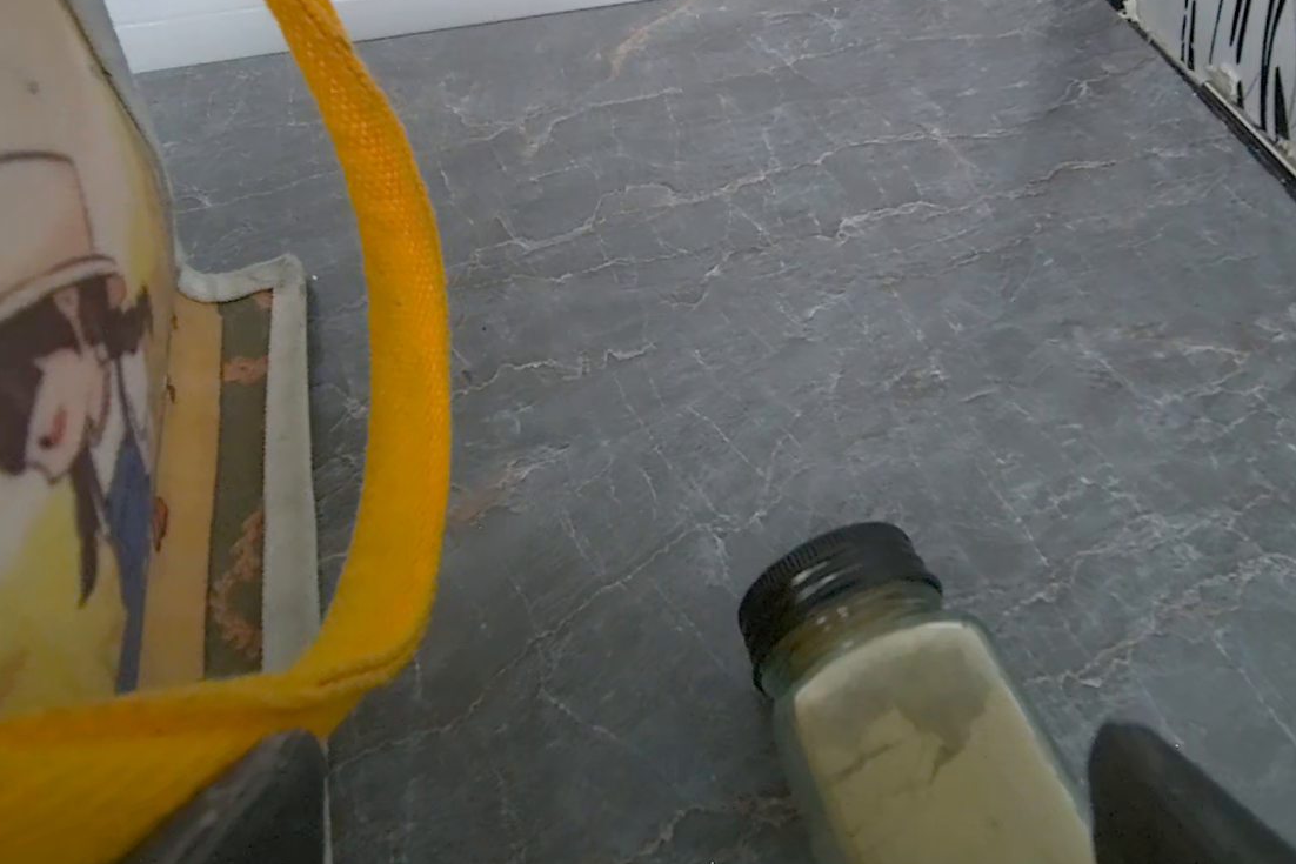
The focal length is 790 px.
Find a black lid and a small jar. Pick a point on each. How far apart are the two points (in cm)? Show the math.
Black lid: at (854, 558), depth ≈ 15.9 cm
Small jar: at (933, 783), depth ≈ 13.3 cm
Difference across the image ≈ 2.9 cm
Depth difference = 15.9 - 13.3 = 2.6 cm
Total distance = √(difference across the image² + depth difference²) = √(2.9² + 2.6²) = 3.9 cm
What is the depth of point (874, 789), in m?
0.13
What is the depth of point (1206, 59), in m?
0.40
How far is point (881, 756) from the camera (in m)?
0.14
